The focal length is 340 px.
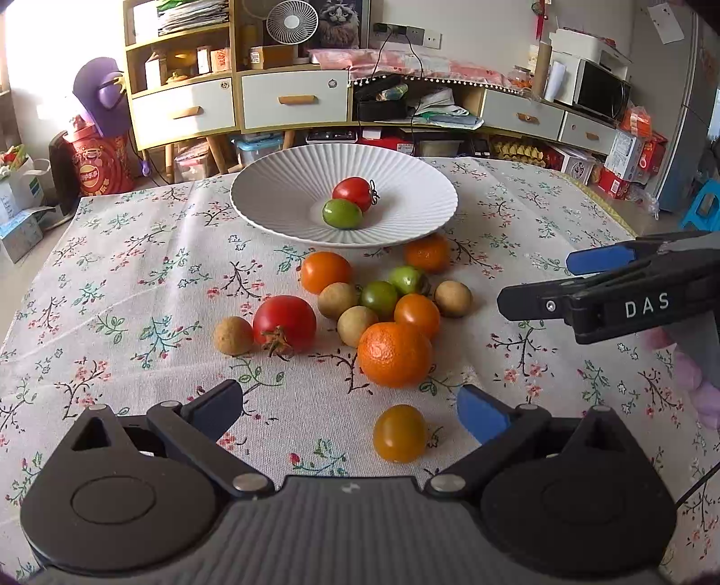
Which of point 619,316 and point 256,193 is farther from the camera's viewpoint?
point 256,193

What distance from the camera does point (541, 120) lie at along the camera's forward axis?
113.1 centimetres

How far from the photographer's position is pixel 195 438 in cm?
7.4

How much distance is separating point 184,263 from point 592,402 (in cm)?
33.4

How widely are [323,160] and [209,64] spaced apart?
996mm

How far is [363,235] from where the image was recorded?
273 mm

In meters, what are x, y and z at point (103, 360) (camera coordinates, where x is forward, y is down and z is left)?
(0.195, 0.038, 0.180)

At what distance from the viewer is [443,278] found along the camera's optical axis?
0.264m

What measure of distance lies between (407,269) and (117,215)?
35.6cm

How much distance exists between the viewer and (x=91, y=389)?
175 millimetres

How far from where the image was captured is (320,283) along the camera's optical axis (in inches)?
9.23

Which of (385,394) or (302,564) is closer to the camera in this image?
(302,564)

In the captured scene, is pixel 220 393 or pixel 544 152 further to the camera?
pixel 544 152

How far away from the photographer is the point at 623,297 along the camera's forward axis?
0.085m

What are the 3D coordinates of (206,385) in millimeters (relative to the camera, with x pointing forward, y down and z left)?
(190, 48, 88)

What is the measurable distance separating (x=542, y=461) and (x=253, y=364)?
0.176 meters

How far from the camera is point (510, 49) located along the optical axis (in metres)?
1.097
